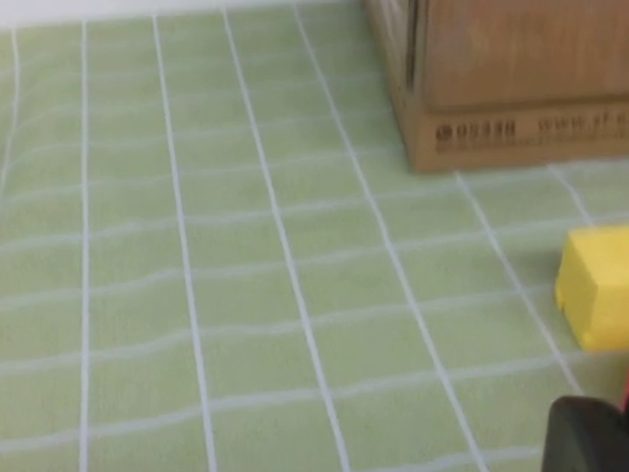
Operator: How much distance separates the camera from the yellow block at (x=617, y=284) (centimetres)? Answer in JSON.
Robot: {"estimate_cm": 35.6}
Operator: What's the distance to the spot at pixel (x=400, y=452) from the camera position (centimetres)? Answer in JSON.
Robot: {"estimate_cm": 34.0}
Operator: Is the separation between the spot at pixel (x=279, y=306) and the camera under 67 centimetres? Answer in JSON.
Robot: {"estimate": true}
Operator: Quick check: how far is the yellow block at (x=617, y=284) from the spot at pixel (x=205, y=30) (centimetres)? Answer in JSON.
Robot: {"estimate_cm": 36.5}
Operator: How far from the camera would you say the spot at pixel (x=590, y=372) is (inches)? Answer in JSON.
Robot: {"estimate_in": 14.6}
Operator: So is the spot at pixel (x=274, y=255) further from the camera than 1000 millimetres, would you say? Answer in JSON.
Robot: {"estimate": false}
